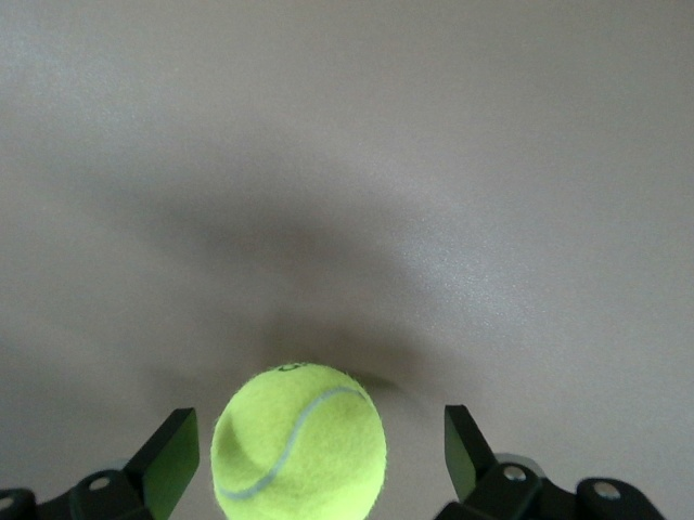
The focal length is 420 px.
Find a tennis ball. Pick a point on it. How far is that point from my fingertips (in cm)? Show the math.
Where the fingertips would meet: at (322, 414), depth ≈ 16.4 cm
Tennis ball: at (297, 454), depth ≈ 13.8 cm
Forward = object depth − fingertip depth = 13.8 − 16.4 = -2.6 cm
Right of the fingertips ≈ -0.6 cm
Down from the fingertips ≈ 0.4 cm
Total distance = √(forward² + right² + down²) = √((-2.6)² + (-0.6)² + 0.4²) = 2.7 cm
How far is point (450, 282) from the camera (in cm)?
18.5
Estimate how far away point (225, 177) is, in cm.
18.4
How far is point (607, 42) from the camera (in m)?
0.178
